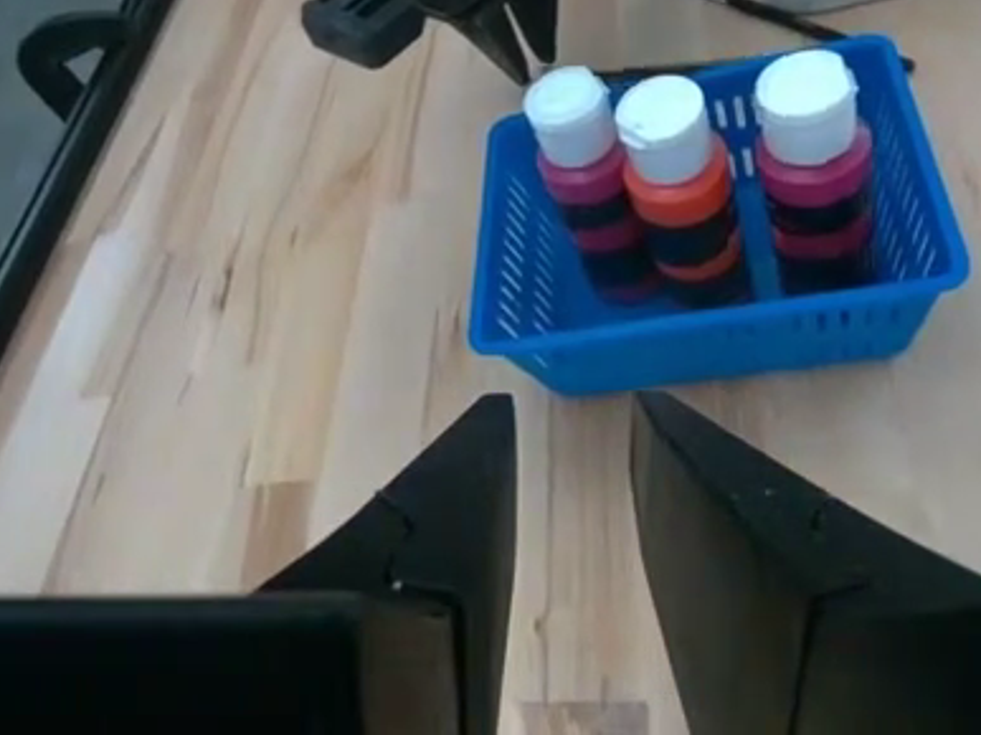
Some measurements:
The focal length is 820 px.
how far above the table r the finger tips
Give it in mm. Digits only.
175

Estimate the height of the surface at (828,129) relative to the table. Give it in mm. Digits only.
93

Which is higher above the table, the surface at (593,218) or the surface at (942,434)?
surface at (593,218)

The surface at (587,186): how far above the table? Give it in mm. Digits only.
73

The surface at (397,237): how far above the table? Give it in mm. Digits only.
0

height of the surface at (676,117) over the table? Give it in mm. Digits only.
100

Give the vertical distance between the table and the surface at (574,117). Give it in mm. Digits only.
99

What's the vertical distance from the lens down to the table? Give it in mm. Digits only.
271

